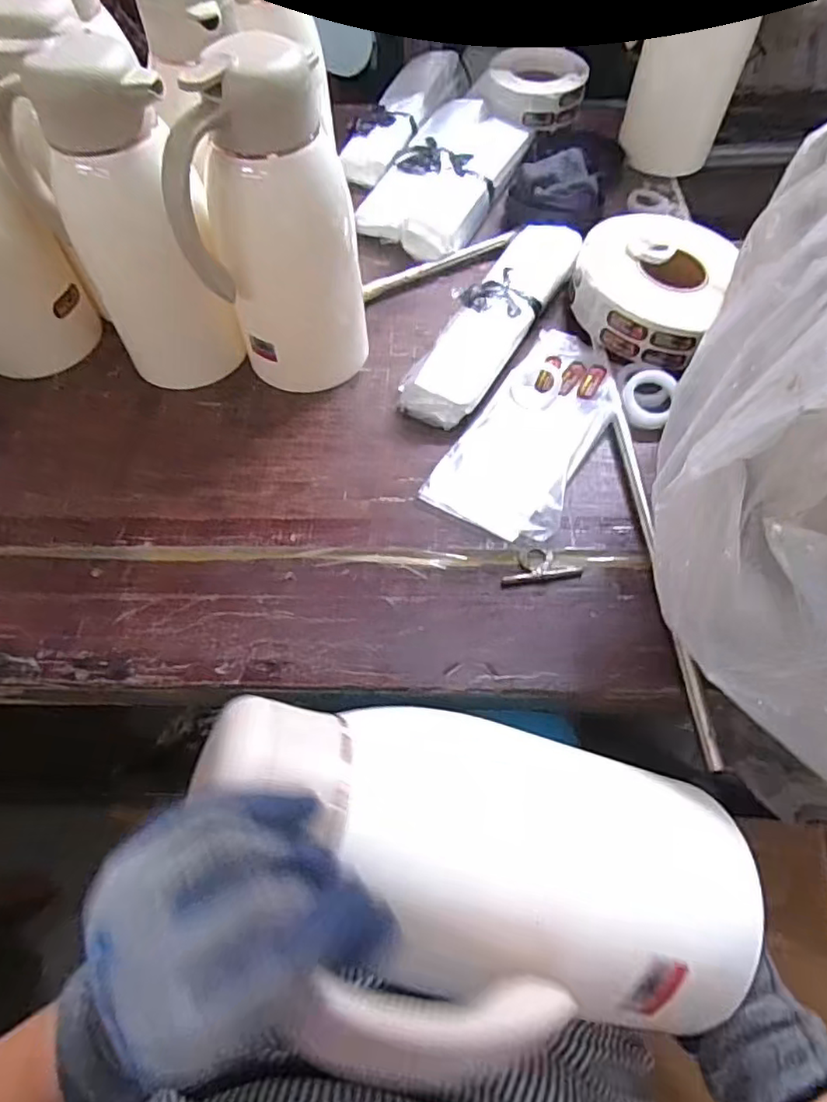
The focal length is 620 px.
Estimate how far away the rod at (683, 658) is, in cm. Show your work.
Opposite edges: (611, 395), (717, 774)
Real size ≈ 34.6 cm
Size in pixels = sqrt((717 - 611)^2 + (774 - 395)^2) = 394 px
Distance = focal length * real size / size in pixels = 620 * 34.6 / 394 = 54.4 cm
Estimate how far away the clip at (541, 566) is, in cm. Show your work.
Opposite edges: (500, 579), (583, 569)
Real size ≈ 7.4 cm
Size in pixels = sqrt((583 - 500)^2 + (579 - 569)^2) = 84 px
Distance = focal length * real size / size in pixels = 620 * 7.4 / 84 = 54.6 cm
